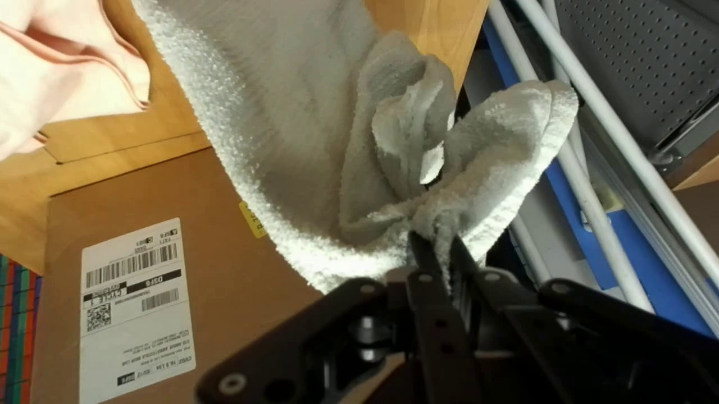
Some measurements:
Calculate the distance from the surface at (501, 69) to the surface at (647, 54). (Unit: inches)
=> 18.8 inches
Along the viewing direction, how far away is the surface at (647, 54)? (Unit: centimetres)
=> 81.7 centimetres
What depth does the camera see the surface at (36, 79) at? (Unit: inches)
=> 11.8 inches
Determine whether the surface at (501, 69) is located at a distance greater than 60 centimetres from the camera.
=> Yes
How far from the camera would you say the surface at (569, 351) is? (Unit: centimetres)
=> 8.8 centimetres
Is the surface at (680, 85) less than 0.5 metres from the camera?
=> No
